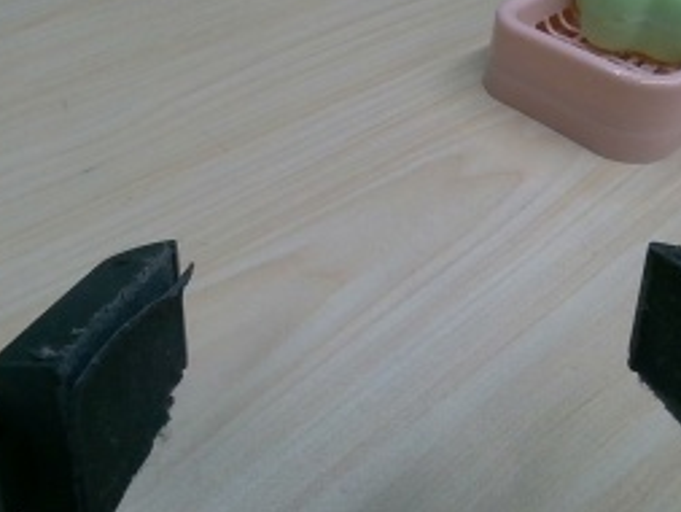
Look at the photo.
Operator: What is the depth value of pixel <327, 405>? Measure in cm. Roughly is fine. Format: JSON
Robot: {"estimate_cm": 16}
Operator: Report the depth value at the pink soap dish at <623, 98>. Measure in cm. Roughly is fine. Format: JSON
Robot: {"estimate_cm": 20}
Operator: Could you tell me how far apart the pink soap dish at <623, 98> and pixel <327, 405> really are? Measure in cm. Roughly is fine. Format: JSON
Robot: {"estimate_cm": 15}
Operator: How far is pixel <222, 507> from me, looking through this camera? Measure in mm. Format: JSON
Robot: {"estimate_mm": 146}
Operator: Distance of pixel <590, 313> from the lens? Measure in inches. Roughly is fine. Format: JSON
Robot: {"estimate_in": 7}
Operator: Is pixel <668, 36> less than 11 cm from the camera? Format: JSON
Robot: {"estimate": false}
